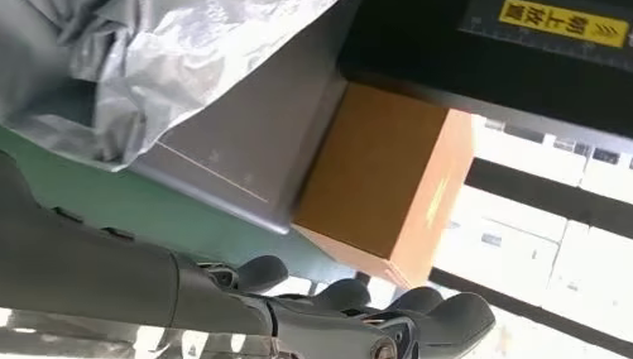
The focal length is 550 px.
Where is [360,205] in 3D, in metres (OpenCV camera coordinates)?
(0.041, 0.023, 0.502)

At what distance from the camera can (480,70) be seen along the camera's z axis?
42.2 centimetres

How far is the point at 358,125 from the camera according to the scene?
0.502 metres

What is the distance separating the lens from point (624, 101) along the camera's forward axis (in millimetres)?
377

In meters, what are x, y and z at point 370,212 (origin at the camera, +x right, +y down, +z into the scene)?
(0.050, 0.030, 0.500)

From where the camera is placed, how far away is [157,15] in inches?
7.90

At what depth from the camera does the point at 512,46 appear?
16.41 inches

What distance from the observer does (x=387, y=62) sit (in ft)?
1.485

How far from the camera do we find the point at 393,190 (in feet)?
1.633

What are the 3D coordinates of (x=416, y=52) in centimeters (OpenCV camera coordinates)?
(8.3, -10.6, 44.5)

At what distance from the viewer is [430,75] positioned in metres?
0.437

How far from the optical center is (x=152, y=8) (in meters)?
0.199
